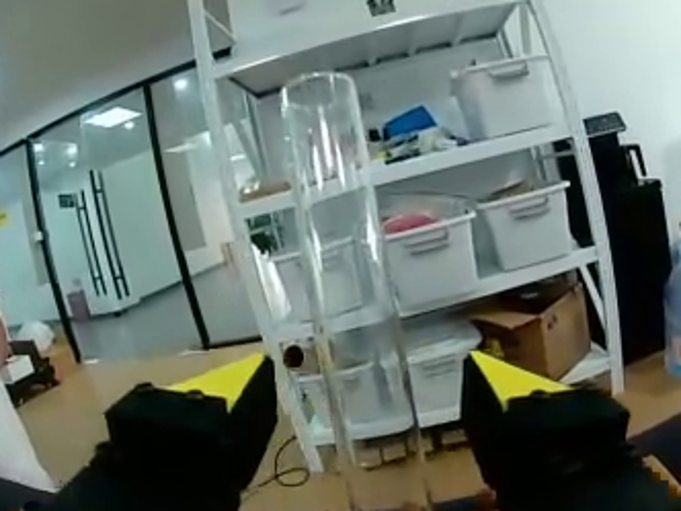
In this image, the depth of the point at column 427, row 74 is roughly 167 centimeters.
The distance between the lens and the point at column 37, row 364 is 299 centimeters.
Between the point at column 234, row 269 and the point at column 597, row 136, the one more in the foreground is the point at column 597, row 136.
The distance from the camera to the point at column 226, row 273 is 338 centimeters.
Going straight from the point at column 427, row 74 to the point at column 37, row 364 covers 370 centimeters.
